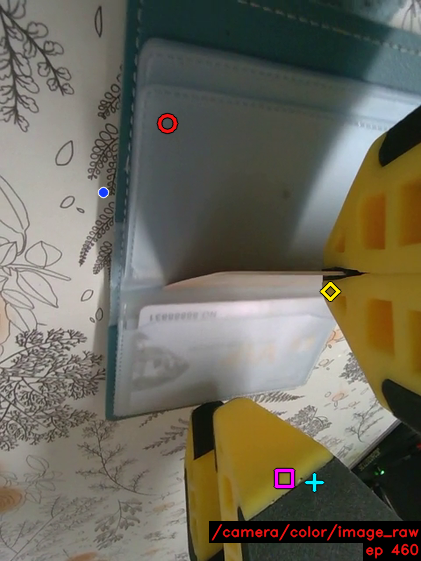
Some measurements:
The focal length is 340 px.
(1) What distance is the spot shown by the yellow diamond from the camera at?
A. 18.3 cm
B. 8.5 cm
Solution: B.
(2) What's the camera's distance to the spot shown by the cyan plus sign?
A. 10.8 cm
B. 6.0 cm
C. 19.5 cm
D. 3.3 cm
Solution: A.
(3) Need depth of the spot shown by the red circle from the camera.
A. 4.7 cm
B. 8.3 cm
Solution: B.
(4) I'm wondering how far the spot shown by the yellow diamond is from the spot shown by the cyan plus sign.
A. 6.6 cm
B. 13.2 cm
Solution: A.
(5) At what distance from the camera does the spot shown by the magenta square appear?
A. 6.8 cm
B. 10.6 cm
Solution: B.
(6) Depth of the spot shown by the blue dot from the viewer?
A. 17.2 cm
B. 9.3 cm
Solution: B.
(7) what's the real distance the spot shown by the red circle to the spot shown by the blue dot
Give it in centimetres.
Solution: 2.6 cm
